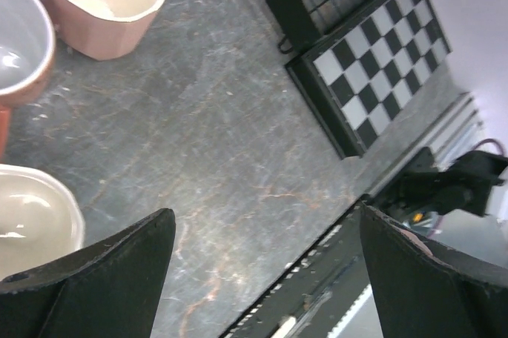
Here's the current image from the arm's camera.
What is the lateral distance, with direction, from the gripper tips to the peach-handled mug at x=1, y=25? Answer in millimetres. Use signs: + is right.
-205
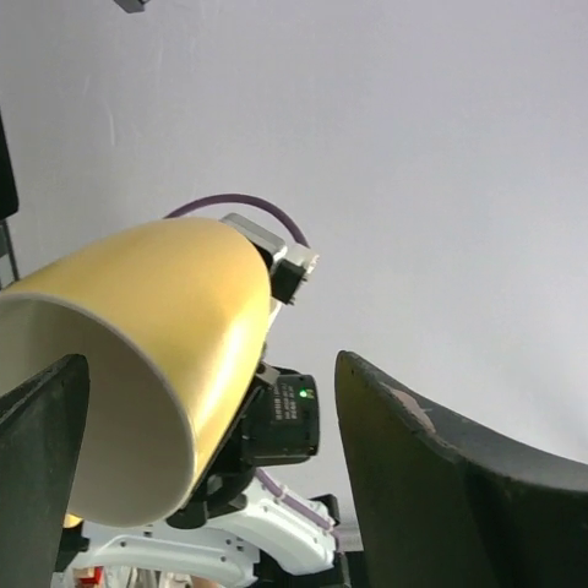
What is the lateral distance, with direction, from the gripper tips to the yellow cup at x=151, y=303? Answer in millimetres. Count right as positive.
-16
